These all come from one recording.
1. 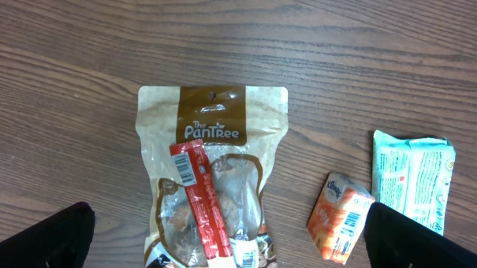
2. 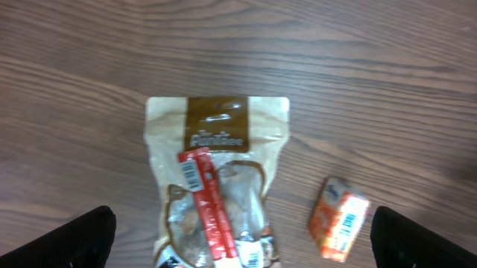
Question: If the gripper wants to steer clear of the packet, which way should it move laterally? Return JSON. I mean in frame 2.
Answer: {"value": "left"}

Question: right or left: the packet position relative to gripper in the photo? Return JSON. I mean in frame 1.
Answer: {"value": "right"}

